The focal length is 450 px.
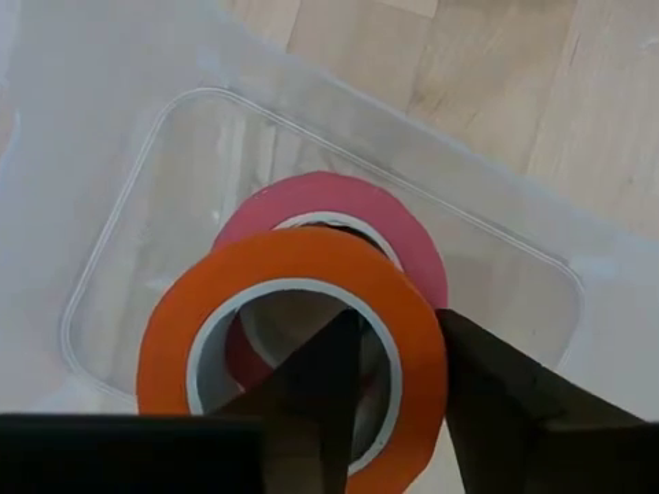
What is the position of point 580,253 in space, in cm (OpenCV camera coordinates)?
(9.4, 0.2, 16.0)

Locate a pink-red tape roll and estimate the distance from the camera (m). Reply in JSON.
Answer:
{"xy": [383, 218], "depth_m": 0.109}

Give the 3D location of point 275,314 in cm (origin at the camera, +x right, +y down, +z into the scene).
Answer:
(-1.3, 1.7, 11.3)

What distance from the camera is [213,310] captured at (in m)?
0.09

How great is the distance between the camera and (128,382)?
0.553 feet

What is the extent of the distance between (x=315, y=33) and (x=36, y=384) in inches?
6.46

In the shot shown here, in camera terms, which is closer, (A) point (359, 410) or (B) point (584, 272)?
(A) point (359, 410)

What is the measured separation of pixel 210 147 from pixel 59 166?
0.05 meters

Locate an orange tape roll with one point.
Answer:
(283, 291)

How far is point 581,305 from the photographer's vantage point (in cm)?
16.2

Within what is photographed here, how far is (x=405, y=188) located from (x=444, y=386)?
0.289 feet

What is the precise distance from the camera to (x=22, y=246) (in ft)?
0.54

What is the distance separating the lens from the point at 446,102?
15.8 cm

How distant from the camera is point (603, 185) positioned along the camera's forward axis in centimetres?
15.8

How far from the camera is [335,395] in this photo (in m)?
0.07

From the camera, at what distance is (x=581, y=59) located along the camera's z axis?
0.509ft

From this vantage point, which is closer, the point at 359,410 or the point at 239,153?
the point at 359,410
